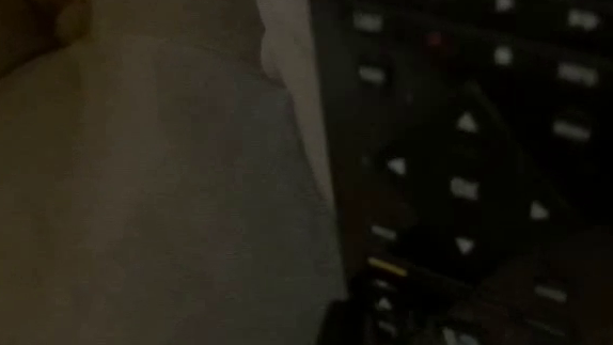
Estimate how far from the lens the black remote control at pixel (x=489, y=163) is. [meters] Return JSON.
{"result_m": 0.120}
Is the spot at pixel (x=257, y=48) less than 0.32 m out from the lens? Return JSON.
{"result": true}
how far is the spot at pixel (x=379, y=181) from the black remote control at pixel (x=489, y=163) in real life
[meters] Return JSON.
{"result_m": 0.022}
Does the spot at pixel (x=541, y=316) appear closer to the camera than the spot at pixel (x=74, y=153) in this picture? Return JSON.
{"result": true}
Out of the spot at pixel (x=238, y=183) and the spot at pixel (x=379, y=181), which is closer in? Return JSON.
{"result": "spot at pixel (x=379, y=181)"}
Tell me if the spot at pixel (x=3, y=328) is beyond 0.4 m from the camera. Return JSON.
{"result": false}
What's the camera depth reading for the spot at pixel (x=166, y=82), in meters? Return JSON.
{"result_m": 0.257}
